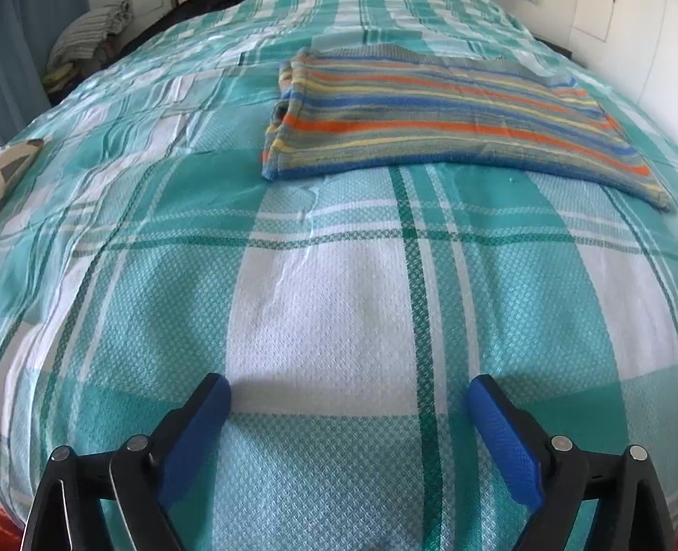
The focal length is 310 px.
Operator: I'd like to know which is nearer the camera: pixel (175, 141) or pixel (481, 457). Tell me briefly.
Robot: Pixel (481, 457), I think.
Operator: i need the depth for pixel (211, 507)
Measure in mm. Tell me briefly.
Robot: Depth: 75 mm.
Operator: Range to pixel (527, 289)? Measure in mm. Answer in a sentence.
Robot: It's 117 mm away.
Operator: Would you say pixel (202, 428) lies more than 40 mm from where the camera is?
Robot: Yes
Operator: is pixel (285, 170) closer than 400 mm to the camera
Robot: Yes
